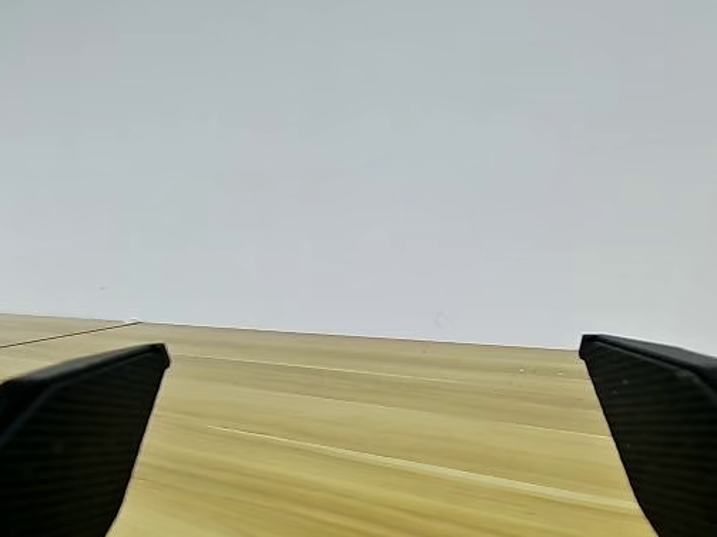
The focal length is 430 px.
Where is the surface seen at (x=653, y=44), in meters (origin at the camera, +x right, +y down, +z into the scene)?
(0.367, -0.278, 0.534)

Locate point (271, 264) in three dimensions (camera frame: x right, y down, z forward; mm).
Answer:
(-152, -6, 780)

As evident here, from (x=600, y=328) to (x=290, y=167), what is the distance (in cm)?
54.7

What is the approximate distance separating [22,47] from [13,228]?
0.34 m

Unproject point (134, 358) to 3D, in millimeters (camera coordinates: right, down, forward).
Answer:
(-43, 17, 86)

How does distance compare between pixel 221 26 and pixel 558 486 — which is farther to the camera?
pixel 221 26

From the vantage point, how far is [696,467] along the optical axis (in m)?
0.06

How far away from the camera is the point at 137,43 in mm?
792

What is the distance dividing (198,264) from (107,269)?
0.666 ft

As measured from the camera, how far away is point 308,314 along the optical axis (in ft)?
2.51

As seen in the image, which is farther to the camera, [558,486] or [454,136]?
[454,136]

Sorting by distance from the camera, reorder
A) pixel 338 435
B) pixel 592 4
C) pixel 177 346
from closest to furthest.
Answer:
pixel 338 435 < pixel 592 4 < pixel 177 346

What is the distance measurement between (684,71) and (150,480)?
0.72 m

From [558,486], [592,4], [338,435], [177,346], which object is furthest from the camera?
[177,346]

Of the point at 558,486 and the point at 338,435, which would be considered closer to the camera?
the point at 558,486

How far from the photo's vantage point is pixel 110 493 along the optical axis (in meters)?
0.08

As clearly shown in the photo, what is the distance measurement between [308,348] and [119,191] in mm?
478

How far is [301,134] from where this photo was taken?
729 millimetres

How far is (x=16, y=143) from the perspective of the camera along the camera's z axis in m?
0.90

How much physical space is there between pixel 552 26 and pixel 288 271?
533mm

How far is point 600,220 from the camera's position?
0.58 metres

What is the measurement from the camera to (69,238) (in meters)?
0.90

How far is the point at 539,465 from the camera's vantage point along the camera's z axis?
31.9cm
